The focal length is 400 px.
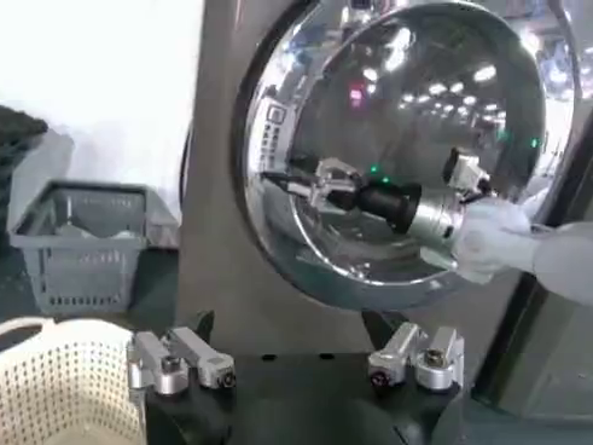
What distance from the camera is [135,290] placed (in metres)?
1.055

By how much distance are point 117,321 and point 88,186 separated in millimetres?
397

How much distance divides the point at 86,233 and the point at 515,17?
3.600 ft

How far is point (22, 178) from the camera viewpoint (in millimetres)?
1116

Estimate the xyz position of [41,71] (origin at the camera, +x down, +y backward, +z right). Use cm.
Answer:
(-38.8, -99.2, -65.8)

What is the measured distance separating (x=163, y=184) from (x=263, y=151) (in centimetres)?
70.2

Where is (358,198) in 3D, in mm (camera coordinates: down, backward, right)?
(-29, -503, 76)

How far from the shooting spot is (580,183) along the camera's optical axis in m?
0.779

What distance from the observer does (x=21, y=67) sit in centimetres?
97.6

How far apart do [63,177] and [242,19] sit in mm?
876

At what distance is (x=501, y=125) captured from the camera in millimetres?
680

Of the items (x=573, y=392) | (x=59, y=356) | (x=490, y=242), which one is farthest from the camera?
(x=573, y=392)

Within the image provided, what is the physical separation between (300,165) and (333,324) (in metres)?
0.313

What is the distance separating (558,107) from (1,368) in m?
0.928

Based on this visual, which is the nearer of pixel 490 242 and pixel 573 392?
pixel 490 242

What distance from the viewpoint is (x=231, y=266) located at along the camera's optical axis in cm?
65.9

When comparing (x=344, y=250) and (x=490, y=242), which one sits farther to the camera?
(x=344, y=250)

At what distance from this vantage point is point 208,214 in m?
0.622

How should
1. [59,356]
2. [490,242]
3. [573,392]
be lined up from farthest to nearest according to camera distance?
[573,392]
[59,356]
[490,242]

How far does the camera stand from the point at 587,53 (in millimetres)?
667

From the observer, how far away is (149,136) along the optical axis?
1.113 meters

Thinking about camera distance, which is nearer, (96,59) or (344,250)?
(344,250)

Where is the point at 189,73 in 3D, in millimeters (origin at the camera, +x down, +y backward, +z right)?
(-396, -1048, -287)
